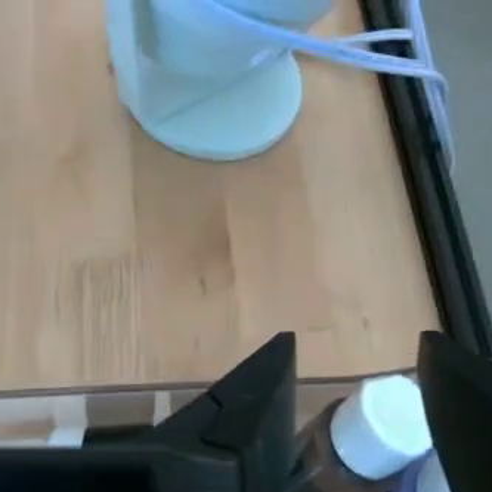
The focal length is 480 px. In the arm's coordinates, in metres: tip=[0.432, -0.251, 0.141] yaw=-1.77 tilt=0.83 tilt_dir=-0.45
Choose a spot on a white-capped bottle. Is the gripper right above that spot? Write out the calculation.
White-capped bottle: pixel (381, 420)
Going straight down, the gripper lands at: (256, 424)
Gap right in the image ~ 0.024 m
Gap up in the image ~ -0.008 m
Image right, in the arm's axes = (cos(yaw), sin(yaw)) = (cos(-1.77), sin(-1.77)) = (-0.198, -0.980)
Image up, in the arm's axes = (-sin(yaw), cos(yaw)) = (0.980, -0.198)
Move = gap right * image right + gap up * image up = 0.024 * (-0.198, -0.980) + (-0.008) * (0.980, -0.198) = (-0.013, -0.022) m
New position = tip + move = (0.432, -0.251) + (-0.013, -0.022) = (0.419, -0.273) m
Length of the move = sqrt((-0.013)**2 + (-0.022)**2) = 0.026 m
Lined up (within 0.02 m)? 0.026 >= 0.02, so no
